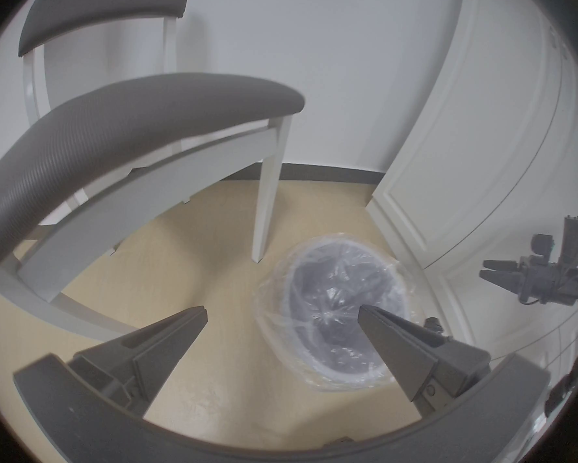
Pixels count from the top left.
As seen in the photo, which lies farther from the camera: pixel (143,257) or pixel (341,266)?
pixel (143,257)

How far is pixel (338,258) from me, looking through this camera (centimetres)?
30.6

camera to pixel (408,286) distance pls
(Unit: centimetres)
28.3

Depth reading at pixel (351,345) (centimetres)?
20.8

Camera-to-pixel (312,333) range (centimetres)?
20.4

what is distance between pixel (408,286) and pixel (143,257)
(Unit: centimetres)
69.4

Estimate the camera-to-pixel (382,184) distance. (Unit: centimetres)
67.3

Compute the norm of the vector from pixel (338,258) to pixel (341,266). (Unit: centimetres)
1.8

